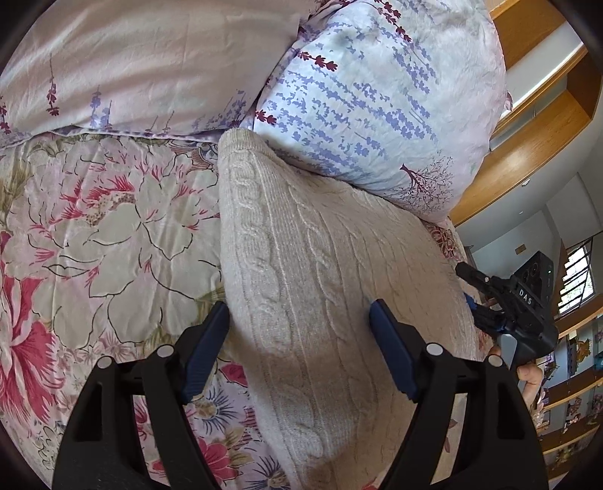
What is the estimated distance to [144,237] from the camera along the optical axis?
0.110m

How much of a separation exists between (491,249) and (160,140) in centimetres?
480.7

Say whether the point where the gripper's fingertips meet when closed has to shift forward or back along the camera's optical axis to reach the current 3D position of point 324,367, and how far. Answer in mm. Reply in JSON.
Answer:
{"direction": "back", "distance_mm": 35}

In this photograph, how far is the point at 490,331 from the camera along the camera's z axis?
0.756 feet

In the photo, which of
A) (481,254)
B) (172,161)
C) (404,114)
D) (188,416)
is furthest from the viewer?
(481,254)

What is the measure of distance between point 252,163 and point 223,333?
10.2 cm

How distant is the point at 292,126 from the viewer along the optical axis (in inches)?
6.74

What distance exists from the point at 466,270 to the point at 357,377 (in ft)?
0.627

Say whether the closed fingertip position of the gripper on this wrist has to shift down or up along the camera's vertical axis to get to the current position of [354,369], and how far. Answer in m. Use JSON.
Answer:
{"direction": "down", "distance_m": 0.026}

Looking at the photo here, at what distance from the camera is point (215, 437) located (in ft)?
0.270

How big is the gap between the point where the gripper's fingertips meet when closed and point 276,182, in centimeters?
7.5

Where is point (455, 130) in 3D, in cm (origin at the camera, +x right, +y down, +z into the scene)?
(18.8, -13.9, 20.8)

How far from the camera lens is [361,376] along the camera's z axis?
101 millimetres

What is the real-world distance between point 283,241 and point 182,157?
0.356ft

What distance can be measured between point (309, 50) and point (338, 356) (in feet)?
0.703

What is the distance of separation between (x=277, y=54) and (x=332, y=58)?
4.5cm

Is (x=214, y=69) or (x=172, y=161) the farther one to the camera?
(x=172, y=161)

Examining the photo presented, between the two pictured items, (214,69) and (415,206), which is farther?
(415,206)

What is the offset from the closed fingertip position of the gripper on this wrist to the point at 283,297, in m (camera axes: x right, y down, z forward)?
(-0.007, -0.011, -0.026)

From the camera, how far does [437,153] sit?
8.78 inches

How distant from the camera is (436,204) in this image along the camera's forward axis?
29.2 centimetres

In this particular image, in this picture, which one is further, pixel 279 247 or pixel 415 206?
pixel 415 206

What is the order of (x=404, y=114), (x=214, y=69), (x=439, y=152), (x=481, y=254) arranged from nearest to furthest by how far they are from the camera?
(x=214, y=69) < (x=404, y=114) < (x=439, y=152) < (x=481, y=254)

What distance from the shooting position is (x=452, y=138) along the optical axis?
0.702 ft

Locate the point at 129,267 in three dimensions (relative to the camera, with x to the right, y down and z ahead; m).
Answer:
(-0.091, 0.011, 0.098)

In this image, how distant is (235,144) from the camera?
5.78 inches

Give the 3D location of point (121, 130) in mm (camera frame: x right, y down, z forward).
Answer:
(-132, -85, 117)
